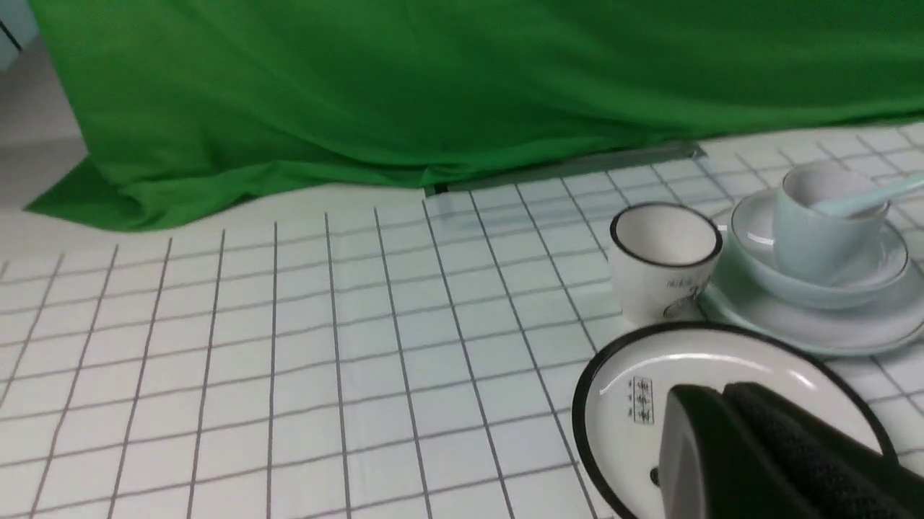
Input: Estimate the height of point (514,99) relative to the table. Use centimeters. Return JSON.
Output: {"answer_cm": 6.9}
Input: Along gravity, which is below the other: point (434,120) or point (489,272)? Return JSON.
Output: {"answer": "point (489,272)"}
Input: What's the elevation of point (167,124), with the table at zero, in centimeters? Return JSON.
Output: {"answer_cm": 7.4}
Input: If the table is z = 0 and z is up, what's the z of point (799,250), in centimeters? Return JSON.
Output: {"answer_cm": 5.8}
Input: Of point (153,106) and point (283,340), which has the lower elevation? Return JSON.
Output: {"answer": "point (283,340)"}
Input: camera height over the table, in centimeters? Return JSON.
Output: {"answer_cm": 36.7}
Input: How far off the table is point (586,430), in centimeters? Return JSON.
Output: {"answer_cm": 2.2}
